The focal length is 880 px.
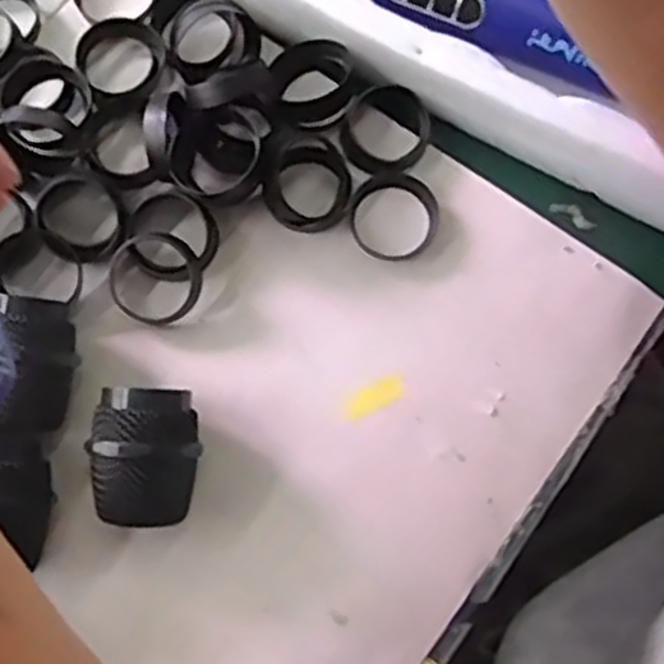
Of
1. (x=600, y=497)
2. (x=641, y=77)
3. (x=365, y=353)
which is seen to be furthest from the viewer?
(x=600, y=497)

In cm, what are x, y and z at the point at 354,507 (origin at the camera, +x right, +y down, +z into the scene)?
(1.0, 8.1, 40.2)

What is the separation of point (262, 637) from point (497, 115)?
10.51 inches

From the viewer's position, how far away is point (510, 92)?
418 mm

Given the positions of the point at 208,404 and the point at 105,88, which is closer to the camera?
the point at 208,404

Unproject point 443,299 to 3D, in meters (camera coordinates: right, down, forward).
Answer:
(0.054, -0.016, 0.431)

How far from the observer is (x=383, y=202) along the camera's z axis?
1.453 feet

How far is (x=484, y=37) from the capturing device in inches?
16.93

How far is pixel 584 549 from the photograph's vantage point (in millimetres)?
566

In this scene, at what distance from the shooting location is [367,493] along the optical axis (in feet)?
1.326

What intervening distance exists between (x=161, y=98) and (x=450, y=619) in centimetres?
27.4

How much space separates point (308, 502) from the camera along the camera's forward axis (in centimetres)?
40.2

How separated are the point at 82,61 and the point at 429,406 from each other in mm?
243

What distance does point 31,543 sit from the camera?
0.367 m

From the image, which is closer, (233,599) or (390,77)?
(233,599)

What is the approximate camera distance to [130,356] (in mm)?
415

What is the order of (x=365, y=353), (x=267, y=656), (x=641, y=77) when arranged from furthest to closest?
(x=365, y=353) → (x=267, y=656) → (x=641, y=77)

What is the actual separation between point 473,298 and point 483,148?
0.081 m

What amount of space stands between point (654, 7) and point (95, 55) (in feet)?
0.919

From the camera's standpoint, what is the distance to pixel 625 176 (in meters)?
0.423

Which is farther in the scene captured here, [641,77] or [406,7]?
[406,7]

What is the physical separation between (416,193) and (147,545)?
0.214 meters

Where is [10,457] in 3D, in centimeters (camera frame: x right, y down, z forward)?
(-13.4, 5.3, 36.0)
